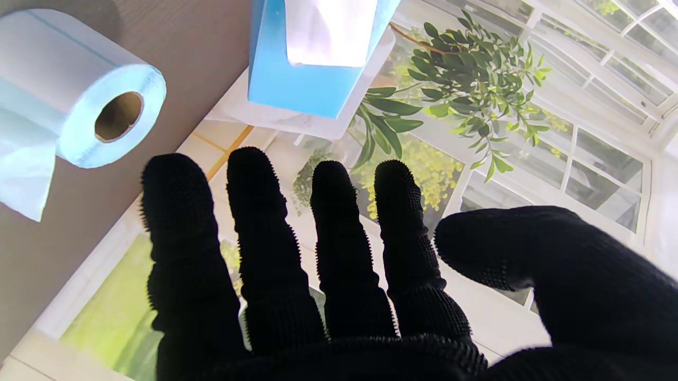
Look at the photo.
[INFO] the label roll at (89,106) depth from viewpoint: 173 mm
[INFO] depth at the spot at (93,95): 172 mm
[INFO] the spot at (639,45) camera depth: 716 mm
